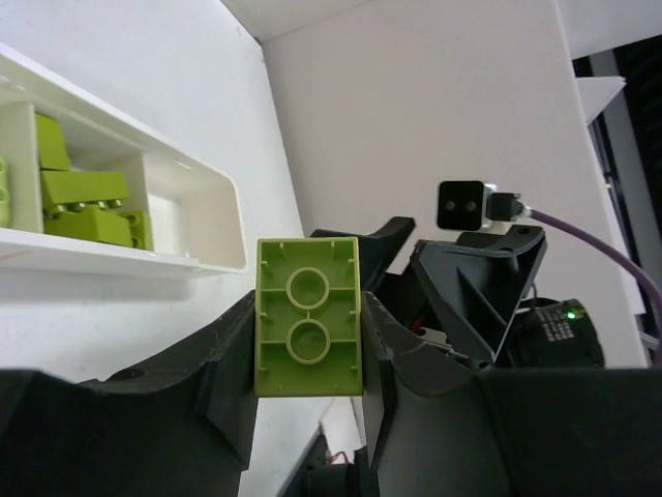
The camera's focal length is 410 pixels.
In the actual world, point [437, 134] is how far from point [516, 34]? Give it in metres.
Close to 0.224 m.
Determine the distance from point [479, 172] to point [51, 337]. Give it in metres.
0.707 m
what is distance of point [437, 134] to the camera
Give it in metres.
I'd say 0.769 m.
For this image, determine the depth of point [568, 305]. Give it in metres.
0.294 m, roughly.
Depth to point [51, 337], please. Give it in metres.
Looks like 0.244 m.
